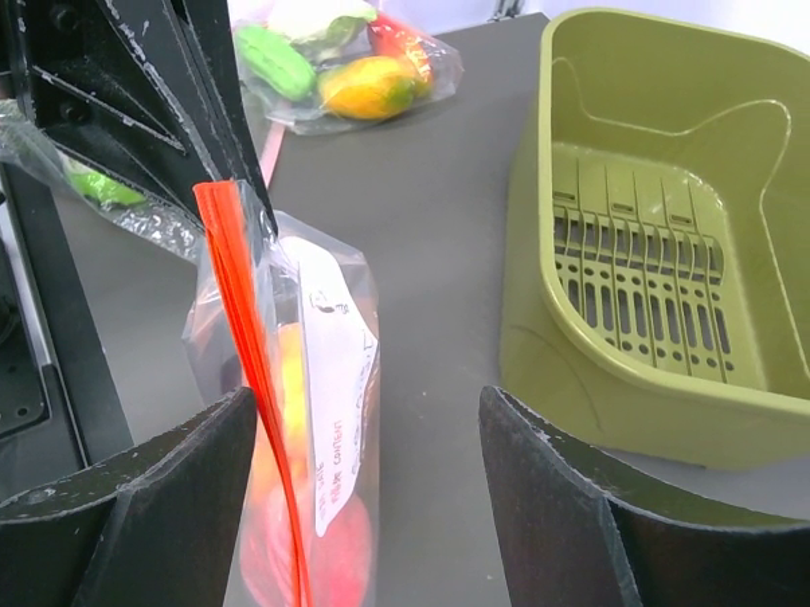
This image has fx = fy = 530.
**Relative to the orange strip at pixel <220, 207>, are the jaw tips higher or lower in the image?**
lower

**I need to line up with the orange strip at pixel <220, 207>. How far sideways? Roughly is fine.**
4 centimeters left

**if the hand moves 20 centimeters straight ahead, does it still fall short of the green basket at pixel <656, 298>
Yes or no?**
yes

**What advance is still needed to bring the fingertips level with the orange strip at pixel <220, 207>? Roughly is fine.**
about 3 centimeters

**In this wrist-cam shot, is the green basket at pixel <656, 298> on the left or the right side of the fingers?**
right

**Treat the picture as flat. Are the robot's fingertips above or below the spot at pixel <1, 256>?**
below

